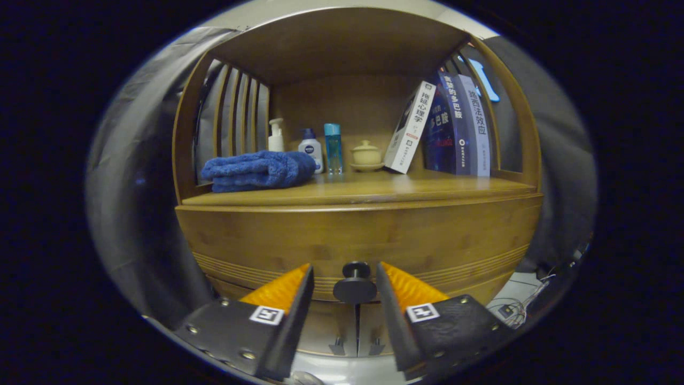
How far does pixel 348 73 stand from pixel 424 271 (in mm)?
589

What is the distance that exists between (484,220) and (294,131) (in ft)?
1.696

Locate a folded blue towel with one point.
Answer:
(259, 170)

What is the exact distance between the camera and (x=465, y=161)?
0.888 feet

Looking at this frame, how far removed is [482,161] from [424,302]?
0.310m

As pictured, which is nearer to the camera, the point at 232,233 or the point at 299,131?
the point at 232,233

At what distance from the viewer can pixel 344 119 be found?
1.489 feet

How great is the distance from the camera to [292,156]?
234 mm

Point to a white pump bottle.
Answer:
(276, 136)

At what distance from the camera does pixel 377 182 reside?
0.224 meters

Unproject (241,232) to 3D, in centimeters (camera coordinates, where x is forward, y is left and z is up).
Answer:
(16.1, 11.2, -4.0)

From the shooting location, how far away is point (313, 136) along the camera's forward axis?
16.19 inches

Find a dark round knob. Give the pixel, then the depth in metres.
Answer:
[356,283], 0.119 metres

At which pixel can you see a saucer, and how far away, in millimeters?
(367, 168), 383 millimeters

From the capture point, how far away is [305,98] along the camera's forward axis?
0.442 m

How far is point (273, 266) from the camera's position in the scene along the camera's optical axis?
0.546 feet

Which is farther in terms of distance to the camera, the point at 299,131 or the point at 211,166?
the point at 299,131

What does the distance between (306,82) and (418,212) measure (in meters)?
0.556

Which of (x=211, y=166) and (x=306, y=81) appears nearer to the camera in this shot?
(x=211, y=166)

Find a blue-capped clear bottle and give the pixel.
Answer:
(333,147)

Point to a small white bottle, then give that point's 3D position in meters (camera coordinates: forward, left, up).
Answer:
[310, 147], at (0.408, 0.087, 0.146)

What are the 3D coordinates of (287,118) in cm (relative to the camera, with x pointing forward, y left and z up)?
(46.2, 18.0, 28.6)

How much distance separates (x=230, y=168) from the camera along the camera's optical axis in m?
0.213
